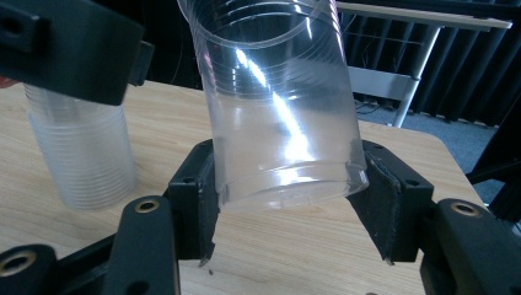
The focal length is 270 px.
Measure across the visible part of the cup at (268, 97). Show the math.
Actual size ≈ 4.4 cm
Endpoints: (209, 109), (349, 82)
Apparent size = sqrt((349 - 209)^2 + (109 - 82)^2) = 143 px
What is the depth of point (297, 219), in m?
0.27
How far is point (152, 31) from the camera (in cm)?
148.3
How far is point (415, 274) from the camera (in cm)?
22.9
